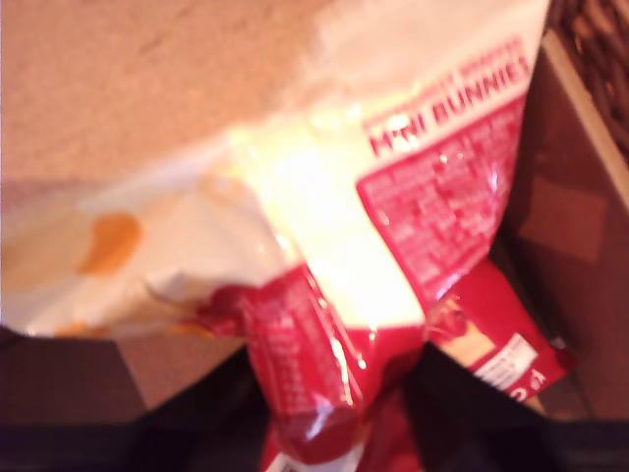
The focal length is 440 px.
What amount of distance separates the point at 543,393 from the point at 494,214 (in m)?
0.10

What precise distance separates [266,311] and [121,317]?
2.9cm

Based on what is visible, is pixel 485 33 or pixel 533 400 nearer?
pixel 485 33

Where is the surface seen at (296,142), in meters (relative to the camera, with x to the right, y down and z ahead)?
(-0.005, -0.019, 0.084)

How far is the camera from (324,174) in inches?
3.34

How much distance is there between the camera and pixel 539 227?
140mm

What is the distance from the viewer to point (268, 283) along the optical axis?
0.08 meters

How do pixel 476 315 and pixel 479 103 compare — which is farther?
pixel 476 315

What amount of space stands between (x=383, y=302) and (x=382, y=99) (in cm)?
3.9

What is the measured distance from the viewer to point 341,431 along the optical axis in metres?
0.09

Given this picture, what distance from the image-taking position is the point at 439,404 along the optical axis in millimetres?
82

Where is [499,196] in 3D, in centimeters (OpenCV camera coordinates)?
(3.8, -1.0, 9.5)

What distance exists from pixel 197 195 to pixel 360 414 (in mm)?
52

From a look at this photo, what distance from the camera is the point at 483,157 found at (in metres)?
0.09

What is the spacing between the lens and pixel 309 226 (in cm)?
8.3

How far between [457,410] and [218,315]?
0.160 ft

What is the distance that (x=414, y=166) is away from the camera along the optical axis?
8.9 cm

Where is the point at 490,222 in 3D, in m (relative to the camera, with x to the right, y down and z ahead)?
(0.036, -0.004, 0.095)

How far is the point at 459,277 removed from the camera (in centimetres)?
9.3

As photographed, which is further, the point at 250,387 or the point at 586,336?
the point at 586,336

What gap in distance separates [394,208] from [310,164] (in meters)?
0.02
